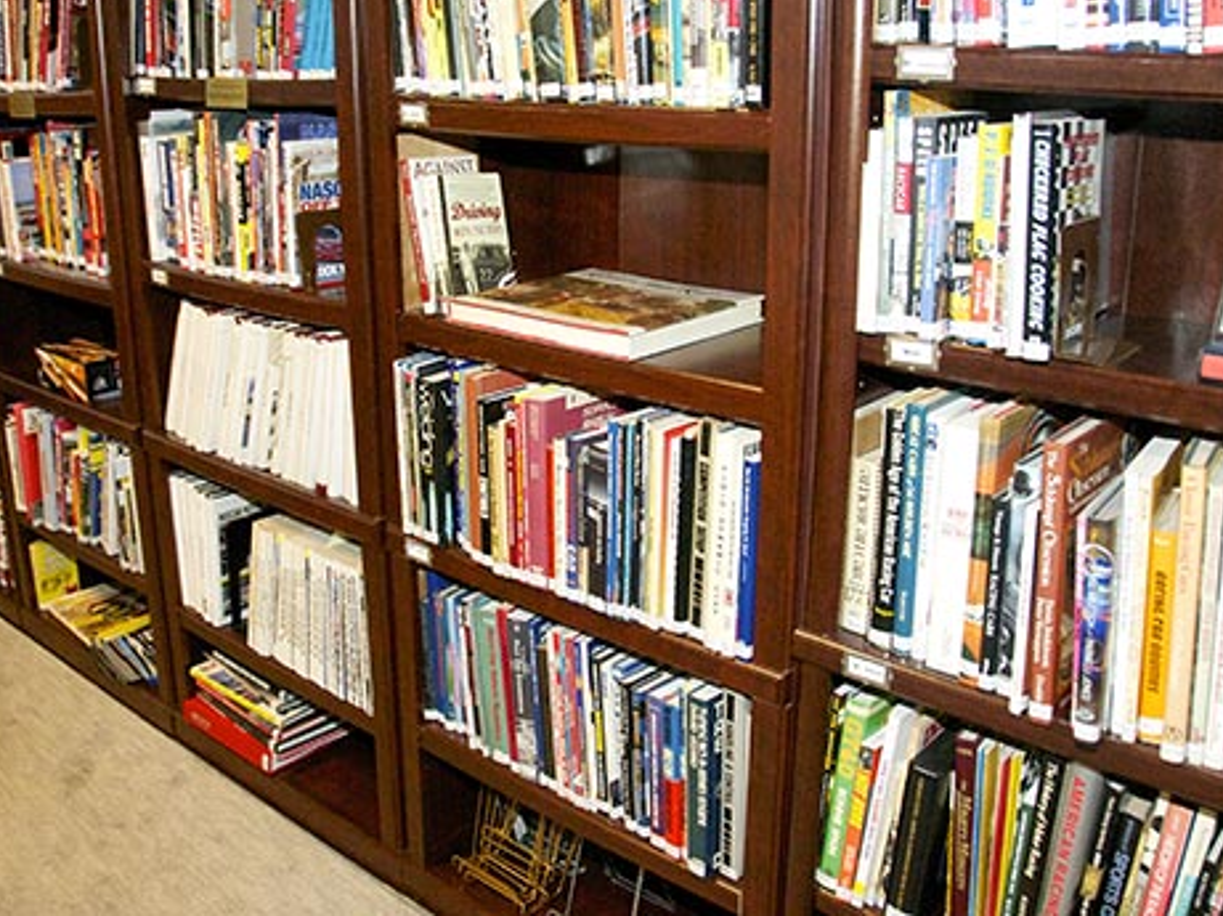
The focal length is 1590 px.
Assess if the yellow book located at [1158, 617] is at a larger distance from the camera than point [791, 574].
no
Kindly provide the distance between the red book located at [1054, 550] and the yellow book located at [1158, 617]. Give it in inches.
roughly 4.3 in
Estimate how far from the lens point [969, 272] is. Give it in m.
roughly 1.535 m
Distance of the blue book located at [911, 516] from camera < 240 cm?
yes
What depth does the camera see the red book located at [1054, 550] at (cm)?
roughly 151.4 cm
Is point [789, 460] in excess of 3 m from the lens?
no
